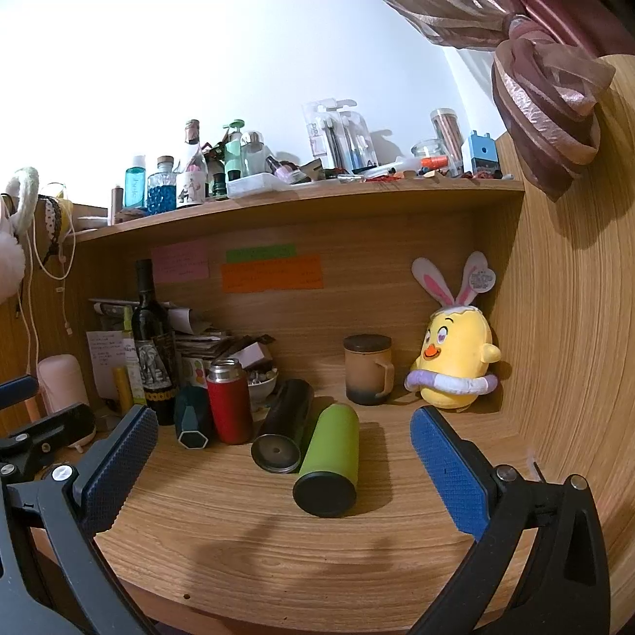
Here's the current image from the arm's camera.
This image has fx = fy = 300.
The span of the red flask located at <227, 380> from edge to edge is 59 mm.
The distance between the lens and the wine bottle located at <154, 336> is 470 mm.
